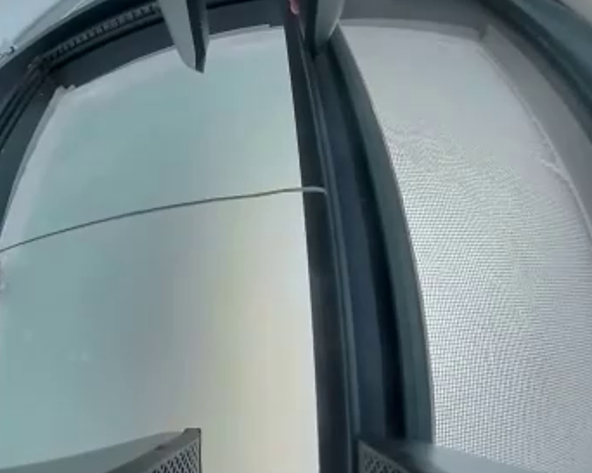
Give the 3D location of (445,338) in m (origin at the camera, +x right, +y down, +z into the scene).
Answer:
(0.099, 0.062, 0.150)

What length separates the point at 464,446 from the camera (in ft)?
0.393

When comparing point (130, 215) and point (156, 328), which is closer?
point (156, 328)

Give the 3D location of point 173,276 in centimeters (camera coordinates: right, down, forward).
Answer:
(-9.1, 2.7, 18.2)

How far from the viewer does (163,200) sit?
0.215 meters

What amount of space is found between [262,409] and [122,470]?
0.104m

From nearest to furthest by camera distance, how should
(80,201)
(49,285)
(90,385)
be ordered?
(90,385) → (49,285) → (80,201)

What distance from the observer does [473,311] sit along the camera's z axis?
158 mm

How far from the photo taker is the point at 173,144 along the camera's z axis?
247 mm

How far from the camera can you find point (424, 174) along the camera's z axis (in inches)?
8.18

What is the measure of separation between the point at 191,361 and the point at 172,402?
3.2 cm

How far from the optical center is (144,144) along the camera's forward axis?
25.2 centimetres

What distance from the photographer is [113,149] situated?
25.5cm

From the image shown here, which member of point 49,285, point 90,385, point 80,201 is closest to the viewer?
point 90,385

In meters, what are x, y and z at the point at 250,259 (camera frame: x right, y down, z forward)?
(-0.033, 0.016, 0.187)

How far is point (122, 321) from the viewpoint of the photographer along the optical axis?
167mm

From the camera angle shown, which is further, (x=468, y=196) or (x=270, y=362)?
(x=468, y=196)

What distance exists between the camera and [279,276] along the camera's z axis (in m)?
0.180

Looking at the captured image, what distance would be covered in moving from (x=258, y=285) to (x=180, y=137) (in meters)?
0.176

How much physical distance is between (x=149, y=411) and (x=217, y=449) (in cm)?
5.6

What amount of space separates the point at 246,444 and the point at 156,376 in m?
0.078

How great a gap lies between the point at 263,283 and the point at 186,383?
88mm

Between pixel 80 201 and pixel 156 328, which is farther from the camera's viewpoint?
pixel 80 201
